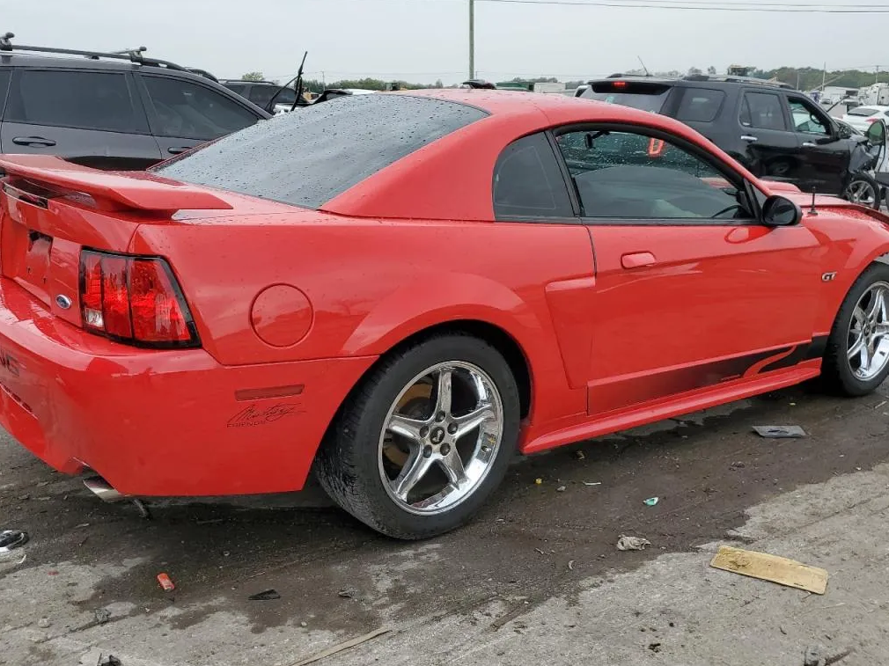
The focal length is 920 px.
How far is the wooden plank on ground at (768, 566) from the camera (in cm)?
308.0
